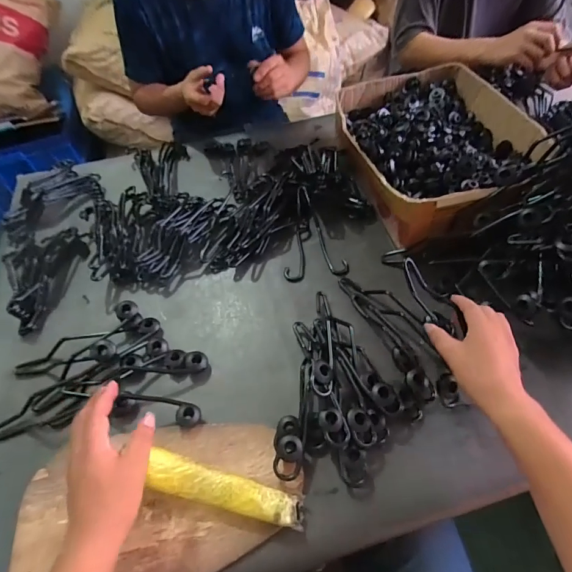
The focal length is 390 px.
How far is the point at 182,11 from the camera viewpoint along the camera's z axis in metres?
0.89

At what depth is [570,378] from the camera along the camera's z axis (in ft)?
1.80

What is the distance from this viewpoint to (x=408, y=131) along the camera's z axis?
2.307 feet

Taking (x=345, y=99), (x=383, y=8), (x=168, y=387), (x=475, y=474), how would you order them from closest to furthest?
(x=475, y=474)
(x=168, y=387)
(x=345, y=99)
(x=383, y=8)

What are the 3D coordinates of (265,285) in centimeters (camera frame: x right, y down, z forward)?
(-3.7, -0.1, 70.6)

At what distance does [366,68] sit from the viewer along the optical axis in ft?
6.00

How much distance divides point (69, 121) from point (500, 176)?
6.152ft

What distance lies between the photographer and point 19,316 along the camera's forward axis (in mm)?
670

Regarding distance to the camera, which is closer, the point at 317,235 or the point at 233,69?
the point at 317,235

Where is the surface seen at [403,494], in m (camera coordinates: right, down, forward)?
(0.149, 0.263, 0.491)

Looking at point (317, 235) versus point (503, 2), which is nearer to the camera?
point (317, 235)

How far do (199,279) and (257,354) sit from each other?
197mm

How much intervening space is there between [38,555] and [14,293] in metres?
0.41

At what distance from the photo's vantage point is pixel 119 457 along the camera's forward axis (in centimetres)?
40.8

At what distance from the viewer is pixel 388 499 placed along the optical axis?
48.8cm

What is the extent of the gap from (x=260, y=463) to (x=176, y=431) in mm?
130

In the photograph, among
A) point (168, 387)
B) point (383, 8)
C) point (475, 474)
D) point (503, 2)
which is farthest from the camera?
point (383, 8)

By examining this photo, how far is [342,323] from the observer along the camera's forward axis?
24.44 inches

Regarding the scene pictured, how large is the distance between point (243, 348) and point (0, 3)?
1.92m

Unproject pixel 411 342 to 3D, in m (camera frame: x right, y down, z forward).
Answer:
(0.198, 0.090, 0.610)

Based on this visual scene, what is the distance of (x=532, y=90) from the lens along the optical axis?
95.8cm

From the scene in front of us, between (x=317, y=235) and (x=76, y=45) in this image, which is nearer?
(x=317, y=235)

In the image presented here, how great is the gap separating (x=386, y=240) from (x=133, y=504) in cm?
57.5
